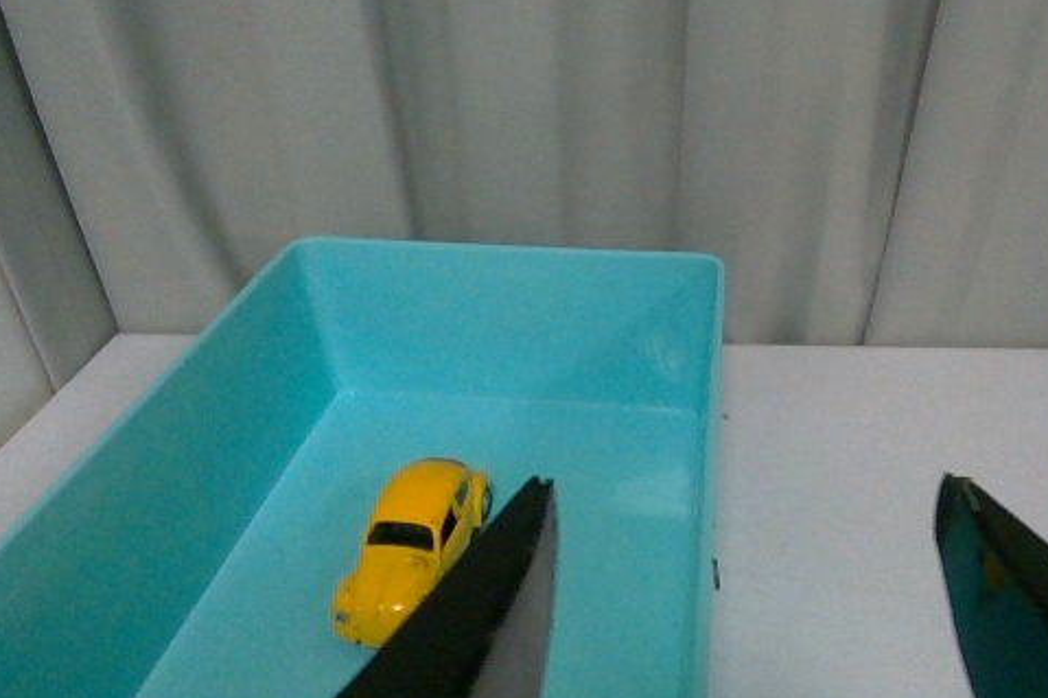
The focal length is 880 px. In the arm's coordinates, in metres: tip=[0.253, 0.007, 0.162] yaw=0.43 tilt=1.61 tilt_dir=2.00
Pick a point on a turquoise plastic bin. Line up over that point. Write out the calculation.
Turquoise plastic bin: pixel (674, 338)
Spot straight below the gripper: below the picture
Offset right in the picture: about 0.008 m
Offset up in the picture: about 0.344 m
Picture right, in the arm's axes = (cos(yaw), sin(yaw)) = (cos(0.43), sin(0.43)) = (0.909, 0.417)
Picture up, in the arm's axes = (-sin(yaw), cos(yaw)) = (-0.417, 0.909)
Move = offset right * picture right + offset up * picture up = 0.008 * (0.909, 0.417) + 0.344 * (-0.417, 0.909) = (-0.136, 0.316) m
Goal = tip + move = (0.253, 0.007) + (-0.136, 0.316) = (0.117, 0.323) m
Length of the move = sqrt((-0.136)^2 + 0.316^2) = 0.344 m
Lined up before moving (within 0.02 m)? 0.344 >= 0.02, so no
